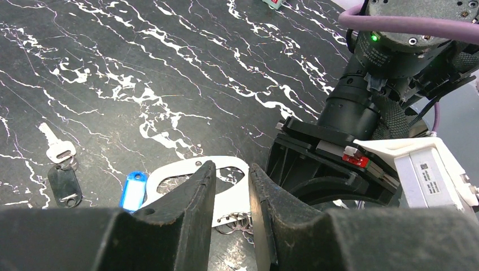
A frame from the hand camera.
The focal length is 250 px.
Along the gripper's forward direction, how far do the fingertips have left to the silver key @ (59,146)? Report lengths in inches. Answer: around 3.0 inches
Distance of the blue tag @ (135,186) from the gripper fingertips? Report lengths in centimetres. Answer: around 15.3 centimetres
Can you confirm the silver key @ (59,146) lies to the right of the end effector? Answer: nope
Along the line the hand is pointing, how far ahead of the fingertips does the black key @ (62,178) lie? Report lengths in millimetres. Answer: around 43 millimetres
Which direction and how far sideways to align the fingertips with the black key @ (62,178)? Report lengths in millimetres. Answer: left 172 millimetres
